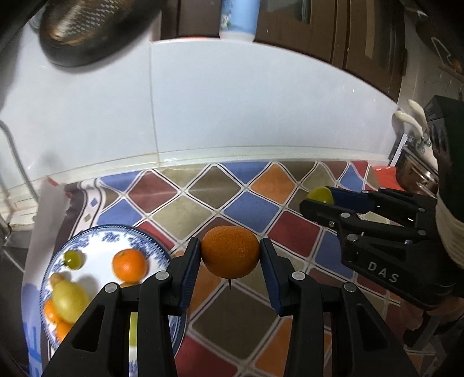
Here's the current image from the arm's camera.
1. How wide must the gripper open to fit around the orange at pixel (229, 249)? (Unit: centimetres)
3.6
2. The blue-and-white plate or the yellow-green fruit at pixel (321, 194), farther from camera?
blue-and-white plate
